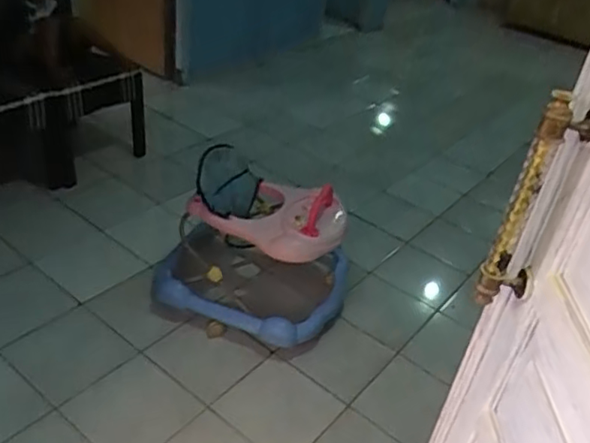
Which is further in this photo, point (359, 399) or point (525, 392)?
point (359, 399)

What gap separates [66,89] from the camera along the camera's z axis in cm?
260.6

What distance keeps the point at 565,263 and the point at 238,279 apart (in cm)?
155.7

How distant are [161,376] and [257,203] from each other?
69.3cm

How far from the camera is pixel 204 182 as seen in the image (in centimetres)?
187.5

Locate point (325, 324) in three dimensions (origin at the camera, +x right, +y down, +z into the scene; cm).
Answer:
(10.1, 34.4, 197.6)

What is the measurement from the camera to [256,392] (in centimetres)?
177.7

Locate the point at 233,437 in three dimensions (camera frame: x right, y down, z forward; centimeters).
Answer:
(-17.3, 60.3, 165.7)

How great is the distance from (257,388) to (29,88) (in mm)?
1774

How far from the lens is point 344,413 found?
1.75m

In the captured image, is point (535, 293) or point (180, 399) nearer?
point (535, 293)

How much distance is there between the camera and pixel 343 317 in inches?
80.22

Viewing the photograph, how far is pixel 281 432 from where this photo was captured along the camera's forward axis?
5.487ft

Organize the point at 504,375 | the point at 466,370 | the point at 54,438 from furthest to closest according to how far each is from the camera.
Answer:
1. the point at 54,438
2. the point at 466,370
3. the point at 504,375

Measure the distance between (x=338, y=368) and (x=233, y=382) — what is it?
332mm

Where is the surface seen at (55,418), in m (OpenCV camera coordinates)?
(-0.664, 0.545, 1.641)

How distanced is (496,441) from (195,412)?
3.820ft

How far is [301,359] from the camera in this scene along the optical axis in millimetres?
1878

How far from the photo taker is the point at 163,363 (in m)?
1.83

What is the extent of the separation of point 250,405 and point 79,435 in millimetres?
477

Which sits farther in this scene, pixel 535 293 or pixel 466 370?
pixel 466 370

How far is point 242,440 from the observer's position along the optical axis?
1.65m

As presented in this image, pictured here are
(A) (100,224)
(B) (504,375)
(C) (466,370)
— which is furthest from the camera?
(A) (100,224)
